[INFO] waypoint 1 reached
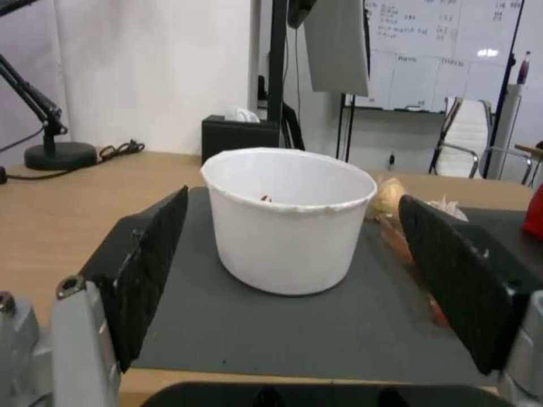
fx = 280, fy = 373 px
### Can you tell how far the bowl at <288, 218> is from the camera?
27.5 cm

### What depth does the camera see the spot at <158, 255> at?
9.8 cm

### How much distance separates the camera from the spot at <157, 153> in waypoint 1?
82.6 cm

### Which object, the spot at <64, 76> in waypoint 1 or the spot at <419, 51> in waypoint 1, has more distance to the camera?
The spot at <419, 51> in waypoint 1

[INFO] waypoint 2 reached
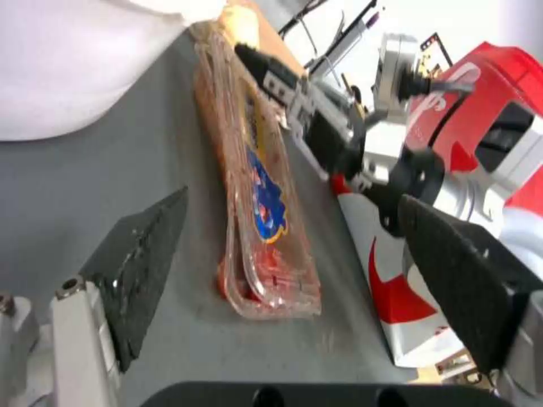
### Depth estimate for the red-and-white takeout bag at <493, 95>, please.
31.9 cm

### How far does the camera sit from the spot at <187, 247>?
18.7 cm

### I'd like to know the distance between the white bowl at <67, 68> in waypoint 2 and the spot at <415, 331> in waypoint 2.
42.3 cm

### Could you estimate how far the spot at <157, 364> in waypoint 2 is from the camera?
14.0 cm

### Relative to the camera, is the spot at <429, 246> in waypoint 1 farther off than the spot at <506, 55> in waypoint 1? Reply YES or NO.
NO

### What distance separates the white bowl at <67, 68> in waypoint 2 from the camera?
10.0 cm

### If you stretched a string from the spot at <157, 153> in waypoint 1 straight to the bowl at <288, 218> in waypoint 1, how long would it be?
67.0 cm

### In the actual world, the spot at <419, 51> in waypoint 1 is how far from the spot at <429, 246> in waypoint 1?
322.8 cm

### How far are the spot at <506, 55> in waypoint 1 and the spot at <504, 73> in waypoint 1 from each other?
12.8 cm

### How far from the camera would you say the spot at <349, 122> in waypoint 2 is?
22.3 cm

